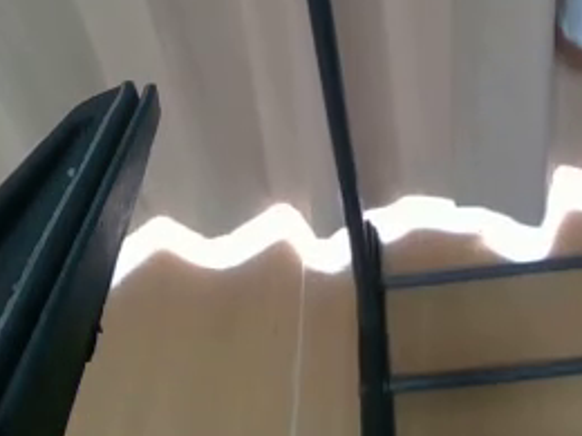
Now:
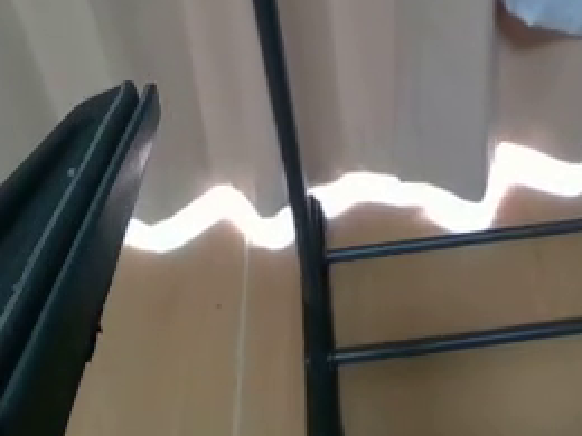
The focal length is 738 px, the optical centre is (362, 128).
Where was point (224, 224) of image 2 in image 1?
[282, 245]
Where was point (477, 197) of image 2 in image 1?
[536, 222]
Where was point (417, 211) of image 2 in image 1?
[474, 238]
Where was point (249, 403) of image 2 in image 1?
[305, 427]
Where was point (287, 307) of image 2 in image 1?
[343, 331]
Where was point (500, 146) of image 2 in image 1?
[559, 170]
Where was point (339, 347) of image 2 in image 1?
[394, 375]
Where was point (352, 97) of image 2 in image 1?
[409, 123]
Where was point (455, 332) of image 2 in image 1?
[511, 360]
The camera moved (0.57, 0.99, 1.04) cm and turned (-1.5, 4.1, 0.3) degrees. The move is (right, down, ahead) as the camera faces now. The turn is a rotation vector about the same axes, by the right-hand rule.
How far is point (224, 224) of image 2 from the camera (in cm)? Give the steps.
Match in image 1: (282, 245)
Lens distortion: small
Corrected for the turn = (282, 245) rotated by (1.5, -4.1, -0.3) degrees = (229, 227)
Parallax in x = 229 - 224 = 5 px, too small to triangulate
Depth by eye: about 112.7 cm
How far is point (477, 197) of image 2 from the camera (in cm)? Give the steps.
Match in image 1: (536, 222)
Lens distortion: small
Corrected for the turn = (536, 222) rotated by (1.5, -4.1, -0.3) degrees = (481, 200)
Parallax in x = 481 - 477 = 4 px, too small to triangulate
Depth by eye: about 104.7 cm
